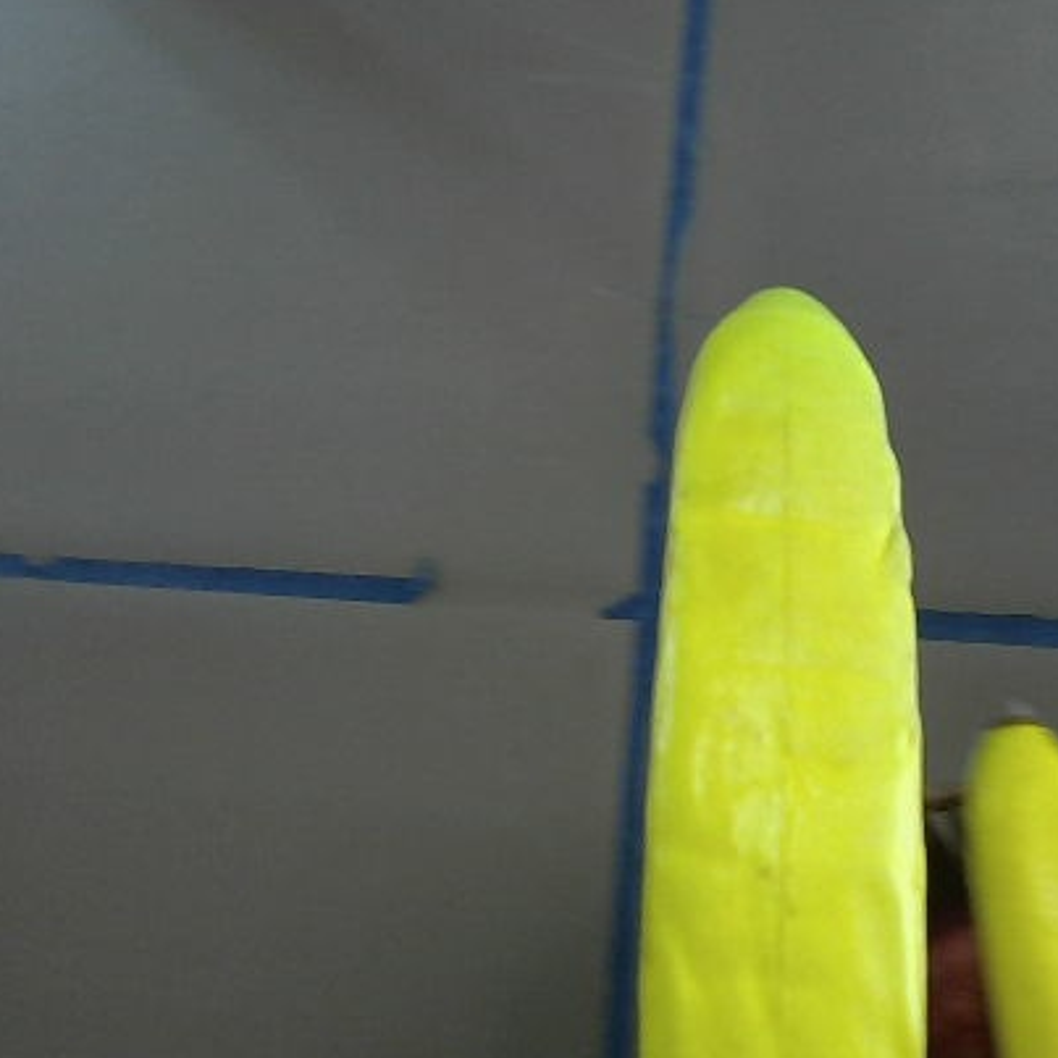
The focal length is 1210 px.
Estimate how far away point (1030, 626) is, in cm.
39.7
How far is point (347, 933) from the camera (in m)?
0.443
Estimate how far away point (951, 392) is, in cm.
41.5
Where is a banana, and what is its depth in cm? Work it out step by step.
Pixel: (786, 930)
Endpoints: (653, 745), (920, 750)
Apparent size = sqrt((920 - 653)^2 + (750 - 745)^2) = 267 px
Actual size ≈ 2.8 cm
Distance from the camera = focal length * actual size / apparent size = 1210 * 2.8 / 267 = 12.7 cm
